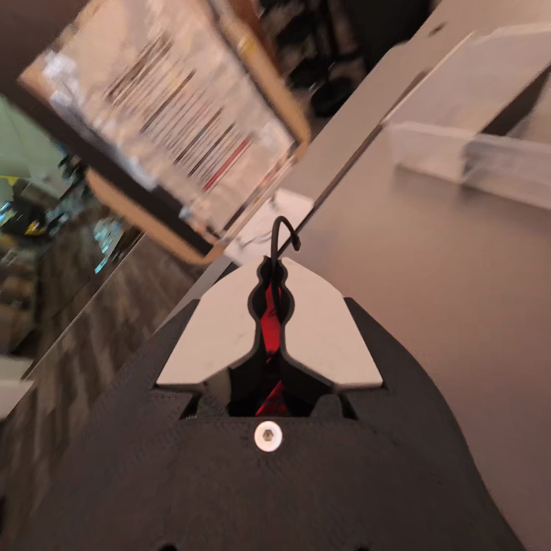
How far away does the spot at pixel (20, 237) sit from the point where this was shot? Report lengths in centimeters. 414.5 centimeters
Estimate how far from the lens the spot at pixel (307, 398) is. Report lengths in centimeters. 7.2 centimeters
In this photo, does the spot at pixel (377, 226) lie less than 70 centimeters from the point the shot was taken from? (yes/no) yes
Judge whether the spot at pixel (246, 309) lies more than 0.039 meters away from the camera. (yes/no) yes
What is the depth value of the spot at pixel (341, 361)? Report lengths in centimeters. 7.0 centimeters
